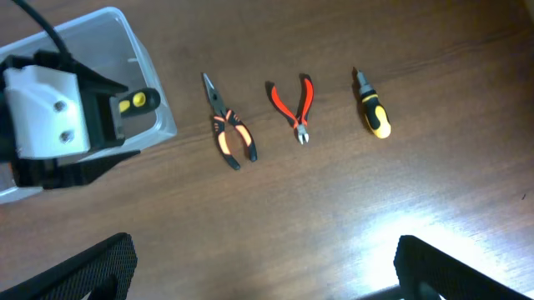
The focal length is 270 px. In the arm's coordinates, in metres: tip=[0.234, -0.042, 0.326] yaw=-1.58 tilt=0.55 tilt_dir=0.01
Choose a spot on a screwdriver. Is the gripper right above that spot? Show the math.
Screwdriver: at (377, 117)
Where the gripper would land: (267, 196)
Offset right in the image ≈ 0.169 m
Offset up in the image ≈ 0.123 m
Image right, in the arm's axes = (cos(yaw), sin(yaw)) = (cos(-1.58), sin(-1.58)) = (-0.009, -1.000)
Image up, in the arm's axes = (-sin(yaw), cos(yaw)) = (1.000, -0.009)
Move = offset right × image right + offset up × image up = 0.169 × (-0.009, -1.000) + 0.123 × (1.000, -0.009) = (0.121, -0.170) m
Target = tip + move = (0.234, -0.042) + (0.121, -0.170) = (0.355, -0.212) m
Length of the move = √(0.121² + (-0.170)²) = 0.209 m
Lined up (within 0.02 m)? 0.209 ≥ 0.02, so no
